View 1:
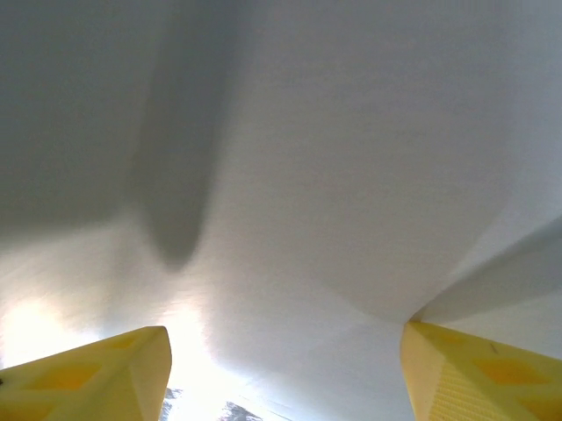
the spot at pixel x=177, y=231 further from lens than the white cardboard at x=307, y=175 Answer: yes
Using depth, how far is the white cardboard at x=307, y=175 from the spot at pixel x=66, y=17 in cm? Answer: 5.2cm
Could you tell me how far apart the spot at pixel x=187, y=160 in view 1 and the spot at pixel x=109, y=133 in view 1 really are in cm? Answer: 1.9cm
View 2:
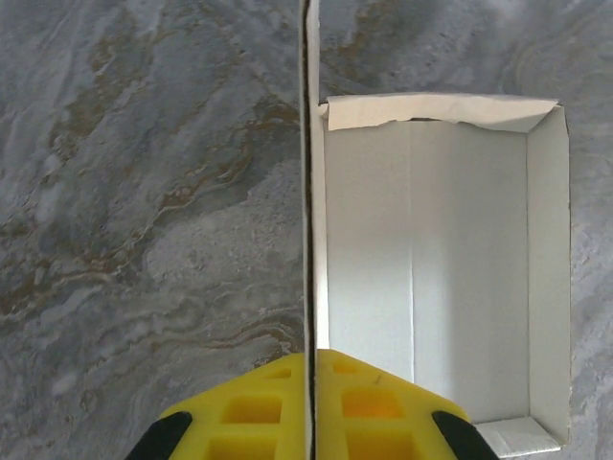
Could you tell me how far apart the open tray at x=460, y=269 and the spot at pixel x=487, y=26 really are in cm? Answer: 14.9cm
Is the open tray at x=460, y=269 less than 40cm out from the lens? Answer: yes
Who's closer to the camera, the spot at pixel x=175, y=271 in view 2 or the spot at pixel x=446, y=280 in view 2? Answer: the spot at pixel x=446, y=280 in view 2
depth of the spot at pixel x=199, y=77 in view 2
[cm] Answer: 26.0cm
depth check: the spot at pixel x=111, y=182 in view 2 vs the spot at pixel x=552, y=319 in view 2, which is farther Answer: the spot at pixel x=111, y=182 in view 2
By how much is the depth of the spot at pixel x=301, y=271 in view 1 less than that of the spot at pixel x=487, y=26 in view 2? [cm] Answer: 13.4cm
